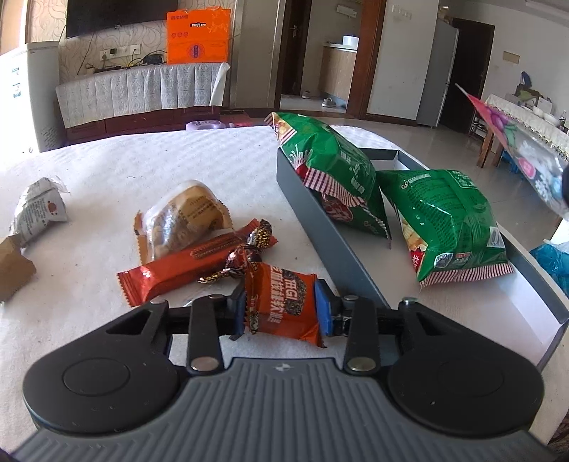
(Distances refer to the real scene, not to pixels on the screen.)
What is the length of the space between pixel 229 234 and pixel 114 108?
5.837 feet

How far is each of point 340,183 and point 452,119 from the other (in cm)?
445.0

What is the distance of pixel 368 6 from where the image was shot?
1.930 meters

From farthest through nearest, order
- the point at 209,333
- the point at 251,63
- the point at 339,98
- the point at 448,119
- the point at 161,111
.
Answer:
the point at 448,119 > the point at 339,98 > the point at 251,63 > the point at 161,111 > the point at 209,333

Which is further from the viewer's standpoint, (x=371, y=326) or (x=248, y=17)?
(x=248, y=17)

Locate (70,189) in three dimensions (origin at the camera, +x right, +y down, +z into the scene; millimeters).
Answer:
(-264, -40, 247)

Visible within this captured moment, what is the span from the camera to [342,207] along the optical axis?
8.25 inches

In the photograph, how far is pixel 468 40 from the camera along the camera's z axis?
2.745 meters

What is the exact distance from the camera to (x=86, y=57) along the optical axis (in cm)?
132.0

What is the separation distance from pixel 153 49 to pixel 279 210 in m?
2.112

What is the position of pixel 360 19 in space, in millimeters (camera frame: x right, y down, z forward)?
(1105, -2964, 2892)

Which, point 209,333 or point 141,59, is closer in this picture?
point 209,333

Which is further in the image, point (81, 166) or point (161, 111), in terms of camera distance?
point (161, 111)

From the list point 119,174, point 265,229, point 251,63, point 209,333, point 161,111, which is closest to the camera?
point 209,333

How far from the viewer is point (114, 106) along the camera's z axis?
137.0 cm

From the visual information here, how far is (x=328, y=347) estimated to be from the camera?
5.77 inches

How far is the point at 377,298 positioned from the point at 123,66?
7.505 ft

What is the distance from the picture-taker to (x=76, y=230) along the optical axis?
0.196 meters

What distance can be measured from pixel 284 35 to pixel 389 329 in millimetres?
2355

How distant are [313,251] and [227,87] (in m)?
2.092

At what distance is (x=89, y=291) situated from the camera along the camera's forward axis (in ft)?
0.491

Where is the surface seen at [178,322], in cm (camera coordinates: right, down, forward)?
(-4.0, 3.8, 9.1)

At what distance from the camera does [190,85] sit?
1.491 meters
